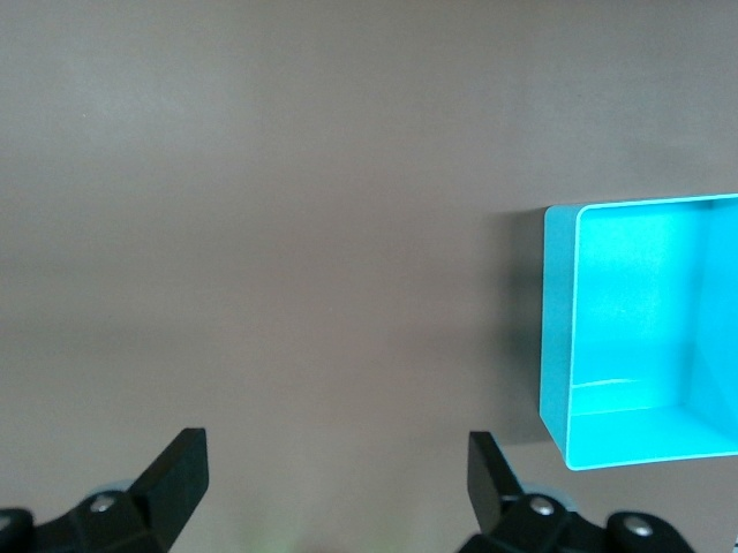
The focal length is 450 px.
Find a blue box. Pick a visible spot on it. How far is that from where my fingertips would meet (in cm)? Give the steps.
Where the fingertips would meet: pixel (342, 440), depth ≈ 16.4 cm
Blue box: pixel (639, 356), depth ≈ 61.6 cm
Forward = object depth - fingertip depth = 61.6 - 16.4 = 45.2 cm
Right of the fingertips ≈ 38.3 cm
Down from the fingertips ≈ 4.9 cm
Distance = sqrt(forward^2 + right^2 + down^2) = sqrt(45.2^2 + 38.3^2 + 4.9^2) = 59.4 cm
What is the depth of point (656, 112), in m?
0.539
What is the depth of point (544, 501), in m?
0.104
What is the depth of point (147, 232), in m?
0.543
